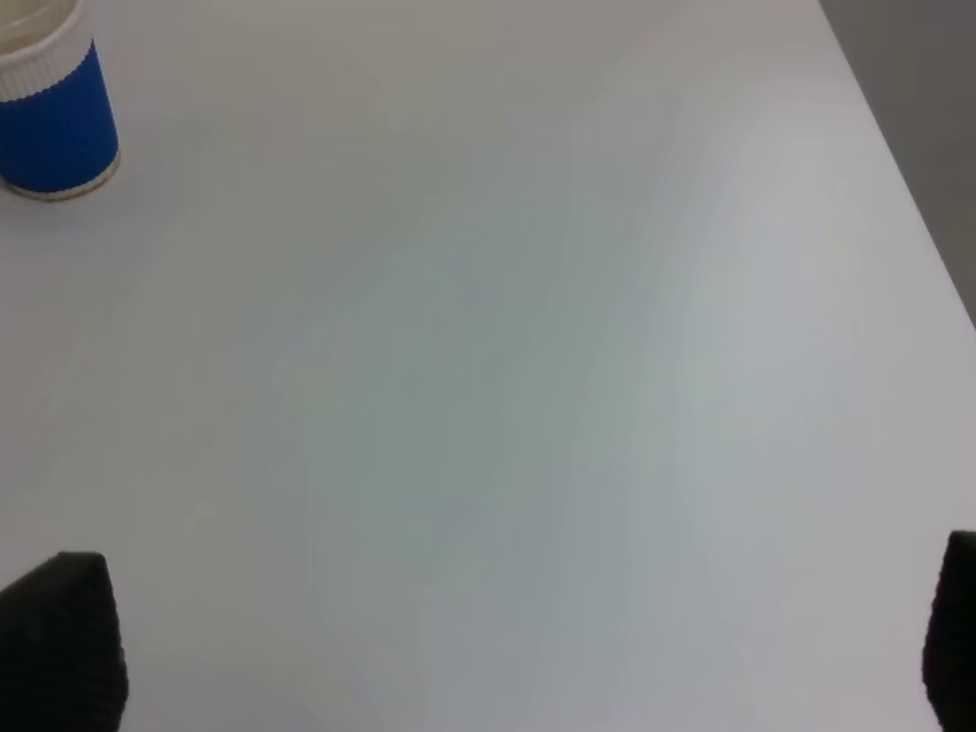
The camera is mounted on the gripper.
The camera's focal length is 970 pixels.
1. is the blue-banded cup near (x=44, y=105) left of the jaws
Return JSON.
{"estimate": true}
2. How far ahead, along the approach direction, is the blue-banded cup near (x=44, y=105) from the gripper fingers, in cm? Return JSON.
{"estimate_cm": 33.5}
